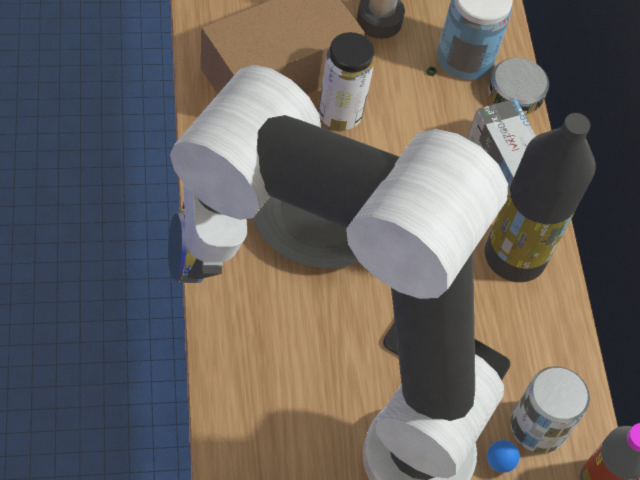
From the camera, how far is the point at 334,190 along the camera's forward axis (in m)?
1.144

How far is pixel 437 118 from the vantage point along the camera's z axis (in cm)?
182.4

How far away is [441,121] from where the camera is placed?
1.822 metres

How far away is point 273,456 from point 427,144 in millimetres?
568

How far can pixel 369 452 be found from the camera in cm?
151.9

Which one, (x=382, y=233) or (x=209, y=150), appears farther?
(x=209, y=150)

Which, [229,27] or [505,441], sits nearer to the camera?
[505,441]

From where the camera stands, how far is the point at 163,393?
2564 millimetres

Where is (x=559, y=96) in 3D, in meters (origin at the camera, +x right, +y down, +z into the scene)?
(0.486, -0.291, 2.536)

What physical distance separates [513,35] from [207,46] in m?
0.484

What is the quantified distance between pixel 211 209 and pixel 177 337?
1338 mm

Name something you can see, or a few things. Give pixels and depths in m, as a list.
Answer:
- can (549,409): 1.487 m
- ball (503,456): 1.529 m

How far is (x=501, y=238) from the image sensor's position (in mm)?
1641

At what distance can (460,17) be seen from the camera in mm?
1762

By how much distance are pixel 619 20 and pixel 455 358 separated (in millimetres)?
1129

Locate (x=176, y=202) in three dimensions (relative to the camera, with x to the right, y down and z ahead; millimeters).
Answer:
(-321, -84, 2795)

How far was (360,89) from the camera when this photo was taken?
1715 millimetres

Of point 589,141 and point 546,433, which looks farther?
point 589,141
